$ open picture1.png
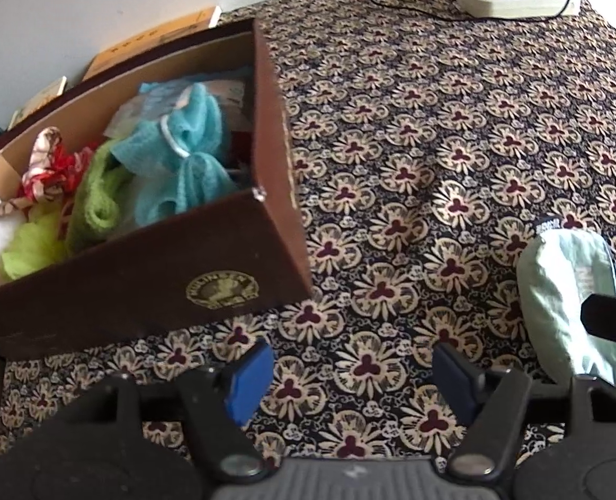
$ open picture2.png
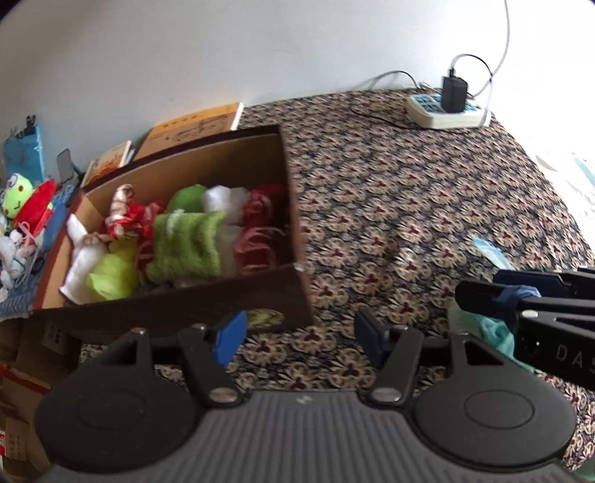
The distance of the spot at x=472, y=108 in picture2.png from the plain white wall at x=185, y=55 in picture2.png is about 24.8 inches.
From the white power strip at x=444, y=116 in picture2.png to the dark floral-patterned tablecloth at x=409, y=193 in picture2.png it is 8.3 inches.
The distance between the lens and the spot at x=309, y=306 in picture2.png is 9.1 inches.
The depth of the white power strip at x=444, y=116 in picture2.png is 16.6 inches.
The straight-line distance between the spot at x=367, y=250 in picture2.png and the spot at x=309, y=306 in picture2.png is 4.6 inches.
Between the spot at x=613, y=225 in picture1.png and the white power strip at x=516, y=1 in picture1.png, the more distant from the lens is the white power strip at x=516, y=1 in picture1.png.
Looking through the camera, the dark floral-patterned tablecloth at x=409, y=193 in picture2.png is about 14.1 inches away.
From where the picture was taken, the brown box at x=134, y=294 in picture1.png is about 8.6 inches away.
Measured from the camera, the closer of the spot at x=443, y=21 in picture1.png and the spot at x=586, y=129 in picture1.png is the spot at x=586, y=129 in picture1.png.
